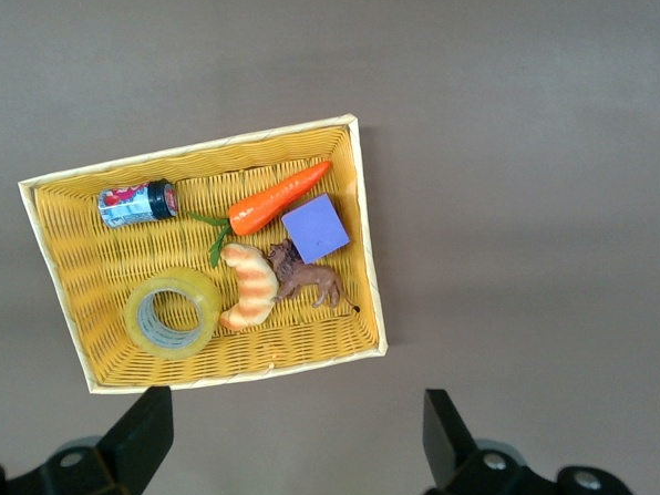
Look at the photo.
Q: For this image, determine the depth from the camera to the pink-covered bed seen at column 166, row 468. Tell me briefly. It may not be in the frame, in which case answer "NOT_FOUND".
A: NOT_FOUND
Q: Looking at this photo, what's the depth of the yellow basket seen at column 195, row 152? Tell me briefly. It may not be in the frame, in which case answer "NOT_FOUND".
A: The depth is 475mm.
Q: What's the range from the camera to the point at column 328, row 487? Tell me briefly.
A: 644mm, roughly.
